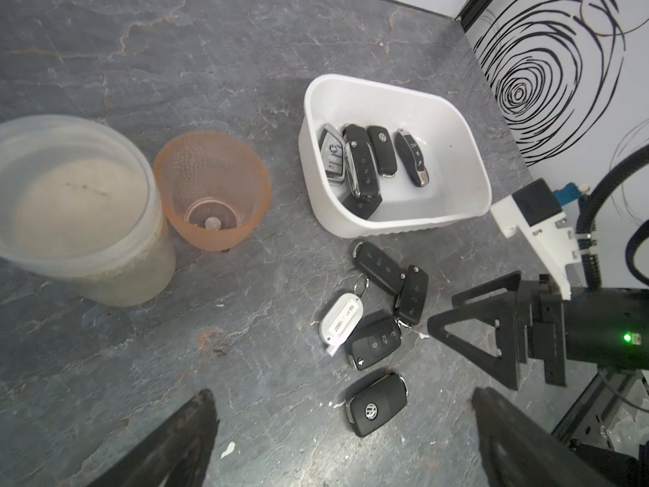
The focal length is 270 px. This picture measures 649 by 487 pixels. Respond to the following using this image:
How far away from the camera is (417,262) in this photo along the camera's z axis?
34.6 cm

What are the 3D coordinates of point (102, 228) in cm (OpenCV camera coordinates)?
(-9.4, -0.6, 12.4)

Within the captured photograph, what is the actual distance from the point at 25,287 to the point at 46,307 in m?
0.02

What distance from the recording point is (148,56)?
0.29 m

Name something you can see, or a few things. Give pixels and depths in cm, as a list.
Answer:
- white storage box [400,224]: 26.5 cm
- round badge [371,412]: 24.9 cm

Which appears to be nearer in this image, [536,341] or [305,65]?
[536,341]

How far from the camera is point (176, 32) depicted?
309 mm

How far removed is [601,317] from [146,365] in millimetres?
344

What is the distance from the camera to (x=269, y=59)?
35.0 centimetres

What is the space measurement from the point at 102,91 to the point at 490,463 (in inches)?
14.38

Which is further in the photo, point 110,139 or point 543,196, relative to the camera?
point 543,196

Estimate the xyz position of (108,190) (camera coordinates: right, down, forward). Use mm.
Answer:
(-96, -22, 129)

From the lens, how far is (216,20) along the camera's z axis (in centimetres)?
33.5

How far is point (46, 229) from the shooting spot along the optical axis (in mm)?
117

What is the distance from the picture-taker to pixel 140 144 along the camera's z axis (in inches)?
10.27

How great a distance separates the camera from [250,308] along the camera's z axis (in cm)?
25.3

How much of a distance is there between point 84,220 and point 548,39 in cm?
76.8

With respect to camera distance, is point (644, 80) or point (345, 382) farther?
point (644, 80)
